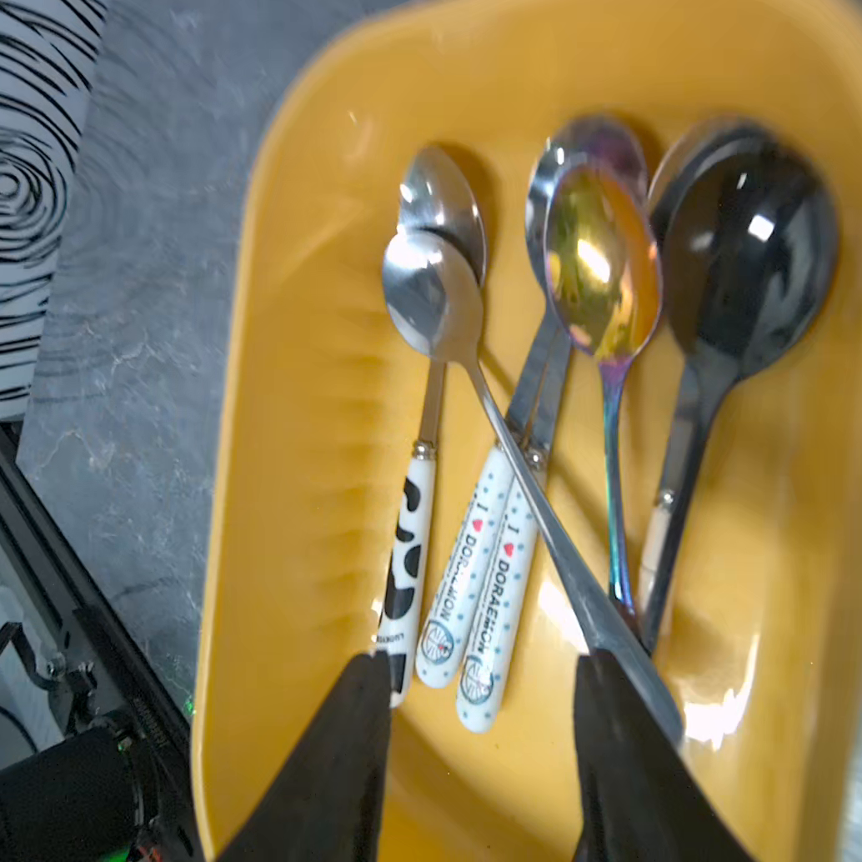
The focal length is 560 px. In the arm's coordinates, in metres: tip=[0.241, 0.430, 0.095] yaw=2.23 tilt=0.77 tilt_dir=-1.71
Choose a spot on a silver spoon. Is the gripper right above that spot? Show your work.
Silver spoon: pixel (438, 207)
Going straight down, the gripper lands at: (629, 572)
Gap right in the image ≈ -0.061 m
Gap up in the image ≈ 0.103 m
Image right, in the arm's axes = (cos(yaw), sin(yaw)) = (cos(2.23), sin(2.23)) = (-0.612, 0.790)
Image up, in the arm's axes = (-sin(yaw), cos(yaw)) = (-0.790, -0.612)
Move = gap right × image right + gap up × image up = -0.061 × (-0.612, 0.790) + 0.103 × (-0.790, -0.612) = (-0.044, -0.111) m
New position = tip + move = (0.241, 0.430) + (-0.044, -0.111) = (0.197, 0.319) m
Length of the move = √((-0.044)² + (-0.111)²) = 0.119 m
Lined up (within 0.02 m)? 0.119 ≥ 0.02, so no
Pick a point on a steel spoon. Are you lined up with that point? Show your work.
Steel spoon: pixel (605, 280)
Going straight down, the gripper lands at: (629, 572)
Gap right in the image ≈ -0.001 m
Gap up in the image ≈ 0.073 m
Image right, in the arm's axes = (cos(yaw), sin(yaw)) = (cos(2.23), sin(2.23)) = (-0.612, 0.790)
Image up, in the arm's axes = (-sin(yaw), cos(yaw)) = (-0.790, -0.612)
Move = gap right × image right + gap up × image up = -0.001 × (-0.612, 0.790) + 0.073 × (-0.790, -0.612) = (-0.057, -0.045) m
New position = tip + move = (0.241, 0.430) + (-0.057, -0.045) = (0.184, 0.385) m
Length of the move = √((-0.057)² + (-0.045)²) = 0.073 m
Lined up (within 0.02 m)? 0.073 ≥ 0.02, so no
